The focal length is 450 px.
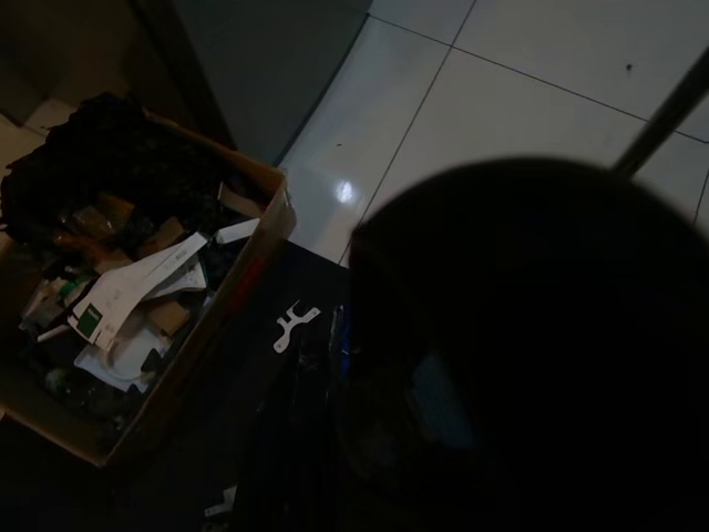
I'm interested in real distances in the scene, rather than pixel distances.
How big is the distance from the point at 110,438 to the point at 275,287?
0.340 metres

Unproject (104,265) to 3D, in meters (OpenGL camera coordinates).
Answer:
(-0.346, 0.004, -0.618)

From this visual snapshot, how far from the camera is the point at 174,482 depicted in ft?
2.309

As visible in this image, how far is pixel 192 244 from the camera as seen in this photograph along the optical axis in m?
0.626

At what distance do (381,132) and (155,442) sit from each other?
0.687 m

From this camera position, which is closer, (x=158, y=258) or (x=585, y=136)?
(x=158, y=258)

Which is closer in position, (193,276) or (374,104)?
(193,276)

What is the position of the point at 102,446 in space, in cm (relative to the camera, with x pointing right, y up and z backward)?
(-33.0, -23.5, -58.3)

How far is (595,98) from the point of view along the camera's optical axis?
909 mm

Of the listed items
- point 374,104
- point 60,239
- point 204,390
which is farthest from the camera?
point 374,104

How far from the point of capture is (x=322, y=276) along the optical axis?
0.814 metres

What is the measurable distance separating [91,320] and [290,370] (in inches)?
23.79

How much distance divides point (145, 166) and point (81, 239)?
133 millimetres

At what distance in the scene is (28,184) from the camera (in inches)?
22.46

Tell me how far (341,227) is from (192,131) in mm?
309

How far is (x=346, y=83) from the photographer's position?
927 millimetres

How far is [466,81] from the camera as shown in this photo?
0.928 m

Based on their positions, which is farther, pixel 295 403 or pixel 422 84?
pixel 422 84

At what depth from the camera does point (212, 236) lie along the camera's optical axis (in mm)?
677

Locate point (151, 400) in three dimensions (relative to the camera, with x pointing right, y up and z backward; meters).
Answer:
(-0.267, -0.175, -0.586)

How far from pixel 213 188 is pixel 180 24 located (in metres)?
0.262

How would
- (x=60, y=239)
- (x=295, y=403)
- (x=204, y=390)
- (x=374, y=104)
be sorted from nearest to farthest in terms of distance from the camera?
1. (x=295, y=403)
2. (x=60, y=239)
3. (x=204, y=390)
4. (x=374, y=104)

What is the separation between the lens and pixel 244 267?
2.219 ft
